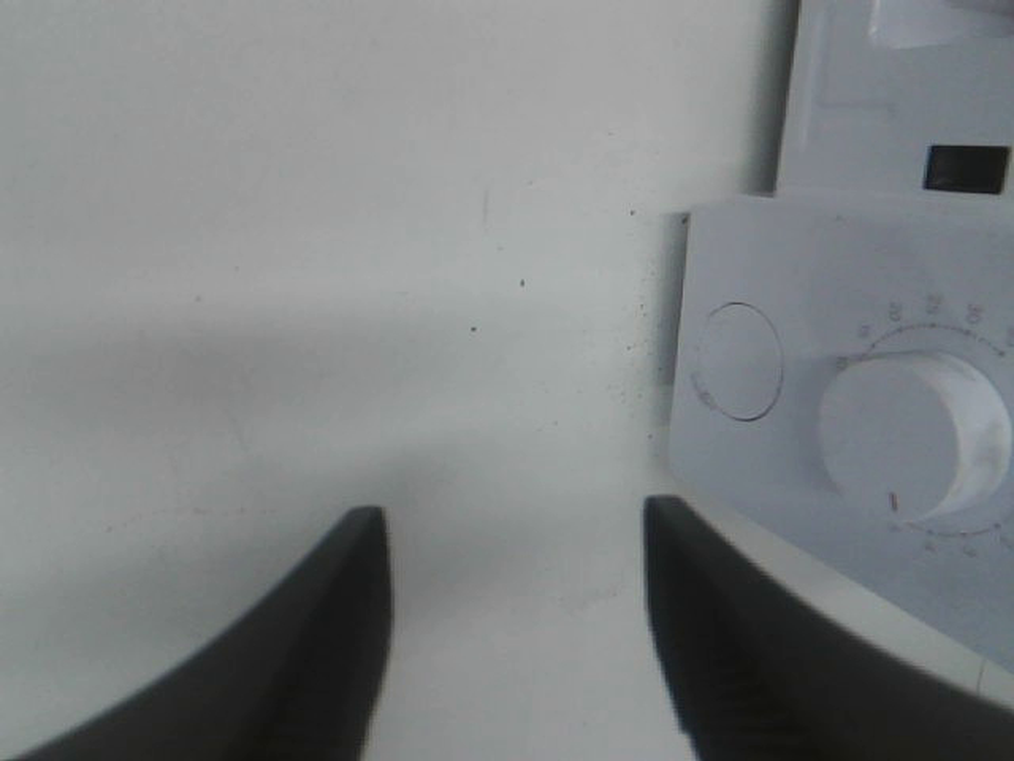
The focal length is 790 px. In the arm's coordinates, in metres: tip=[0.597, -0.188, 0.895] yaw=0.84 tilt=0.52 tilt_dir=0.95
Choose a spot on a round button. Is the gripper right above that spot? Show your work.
Round button: at (740, 359)
Going straight down, the gripper lands at: (291, 369)
Gap right in the picture ≈ 0.116 m
Gap up in the picture ≈ 0.001 m
Picture right, in the arm's axes = (cos(yaw), sin(yaw)) = (cos(0.84), sin(0.84)) = (0.667, 0.745)
Picture up, in the arm's axes = (-sin(yaw), cos(yaw)) = (-0.745, 0.667)
Move = gap right * picture right + gap up * picture up = 0.116 * (0.667, 0.745) + 0.001 * (-0.745, 0.667) = (0.077, 0.087) m
Goal = tip + move = (0.597, -0.188) + (0.077, 0.087) = (0.674, -0.101) m
Distance to move = sqrt(0.077^2 + 0.087^2) = 0.116 m
Lined up (within 0.02 m)? 0.116 >= 0.02, so no
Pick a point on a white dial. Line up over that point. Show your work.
White dial: at (918, 443)
Going straight down, the gripper lands at: (291, 369)
Gap right in the picture ≈ 0.097 m
Gap up in the picture ≈ 0.005 m, after correcting for the viewing angle (in raw pixels, the point is below the landing spot)
Picture right, in the arm's axes = (cos(yaw), sin(yaw)) = (cos(0.84), sin(0.84)) = (0.667, 0.745)
Picture up, in the arm's axes = (-sin(yaw), cos(yaw)) = (-0.745, 0.667)
Move = gap right * picture right + gap up * picture up = 0.097 * (0.667, 0.745) + 0.005 * (-0.745, 0.667) = (0.061, 0.076) m
Goal = tip + move = (0.597, -0.188) + (0.061, 0.076) = (0.658, -0.112) m
Distance to move = sqrt(0.061^2 + 0.076^2) = 0.097 m
Lined up before moving (within 0.02 m)? 0.097 >= 0.02, so no
